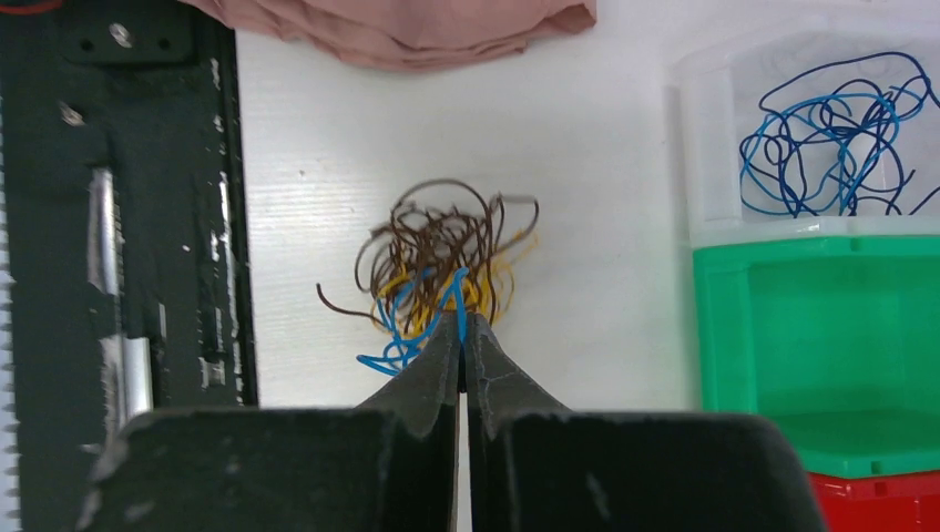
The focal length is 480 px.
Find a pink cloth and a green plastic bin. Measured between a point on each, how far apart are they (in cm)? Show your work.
Pink cloth: pixel (412, 36), depth ≈ 28.5 cm
Green plastic bin: pixel (820, 305), depth ≈ 32.3 cm
Difference across the image ≈ 31.9 cm
Depth difference = 32.3 − 28.5 = 3.8 cm
Total distance = √(difference across the image² + depth difference²) = √(31.9² + 3.8²) = 32.1 cm
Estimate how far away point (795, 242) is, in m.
0.251
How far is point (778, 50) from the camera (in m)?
0.270
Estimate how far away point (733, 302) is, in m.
0.272
